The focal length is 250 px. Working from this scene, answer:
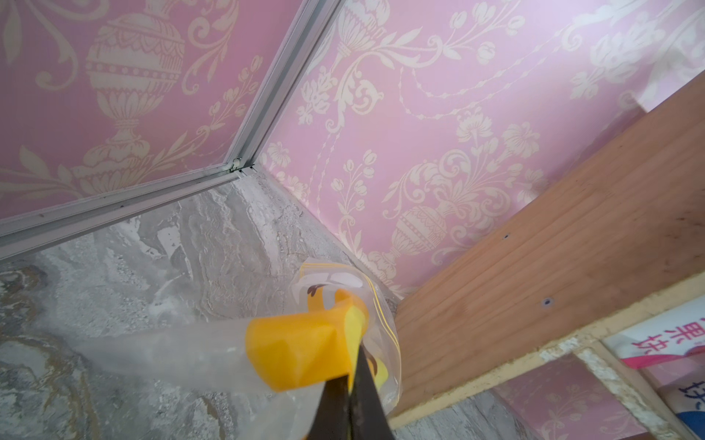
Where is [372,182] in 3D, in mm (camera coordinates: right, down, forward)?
(39, -56, 431)

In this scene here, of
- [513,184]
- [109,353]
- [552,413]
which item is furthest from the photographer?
[552,413]

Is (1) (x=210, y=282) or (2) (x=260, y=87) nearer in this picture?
(1) (x=210, y=282)

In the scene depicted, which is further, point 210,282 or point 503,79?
point 503,79

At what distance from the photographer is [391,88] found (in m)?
0.376

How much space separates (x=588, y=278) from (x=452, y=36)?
313 mm

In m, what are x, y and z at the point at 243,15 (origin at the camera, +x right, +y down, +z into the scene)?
(-0.118, -0.208, 0.273)

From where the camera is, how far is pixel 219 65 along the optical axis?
0.968 ft

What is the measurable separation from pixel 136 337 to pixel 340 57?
400mm

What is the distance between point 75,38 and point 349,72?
300 millimetres

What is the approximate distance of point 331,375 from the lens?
7.3 centimetres

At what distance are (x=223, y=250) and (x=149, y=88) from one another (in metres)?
0.169

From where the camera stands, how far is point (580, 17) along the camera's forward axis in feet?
0.969

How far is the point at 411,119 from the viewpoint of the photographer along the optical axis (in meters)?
0.382

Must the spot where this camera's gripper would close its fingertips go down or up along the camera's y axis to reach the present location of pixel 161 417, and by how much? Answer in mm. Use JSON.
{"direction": "down", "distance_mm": 80}

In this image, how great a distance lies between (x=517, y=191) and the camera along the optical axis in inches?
14.71

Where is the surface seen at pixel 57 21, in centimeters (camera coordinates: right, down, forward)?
(-19.2, -11.9, 16.1)

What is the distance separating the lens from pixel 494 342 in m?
0.222

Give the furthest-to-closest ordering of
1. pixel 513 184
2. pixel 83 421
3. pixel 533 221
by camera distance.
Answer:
pixel 513 184 > pixel 533 221 > pixel 83 421

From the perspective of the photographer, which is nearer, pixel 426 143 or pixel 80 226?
pixel 80 226

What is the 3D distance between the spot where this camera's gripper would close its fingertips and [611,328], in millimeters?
191

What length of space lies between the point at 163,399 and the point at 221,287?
0.096 m

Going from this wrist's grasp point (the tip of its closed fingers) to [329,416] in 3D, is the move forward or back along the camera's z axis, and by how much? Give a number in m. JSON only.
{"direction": "back", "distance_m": 0.033}

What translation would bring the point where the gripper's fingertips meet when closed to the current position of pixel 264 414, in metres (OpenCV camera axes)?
(-0.073, 0.107, 0.114)

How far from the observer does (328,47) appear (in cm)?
38.2

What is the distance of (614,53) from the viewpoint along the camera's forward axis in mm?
296

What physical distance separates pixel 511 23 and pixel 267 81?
342 millimetres
